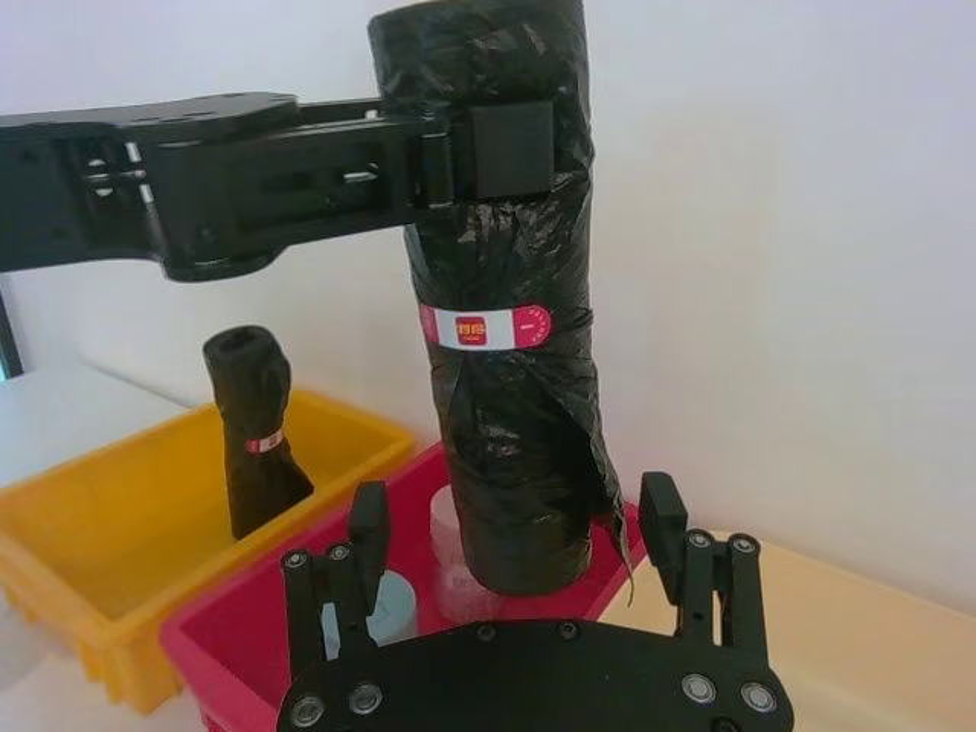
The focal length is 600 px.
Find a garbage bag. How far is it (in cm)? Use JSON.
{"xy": [499, 266], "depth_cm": 13.4}
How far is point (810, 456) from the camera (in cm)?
34.6
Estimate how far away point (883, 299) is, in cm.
30.2
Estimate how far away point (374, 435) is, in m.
0.48
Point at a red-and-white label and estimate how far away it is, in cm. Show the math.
Location: (523, 327)
Edges: (423, 327), (551, 327)
Apparent size = 551 − 423 = 128 px
Real size ≈ 3.1 cm
Distance from the camera = focal length × real size / apparent size = 600 × 3.1 / 128 = 14.5 cm
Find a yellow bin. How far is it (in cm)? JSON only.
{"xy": [113, 537], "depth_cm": 43.9}
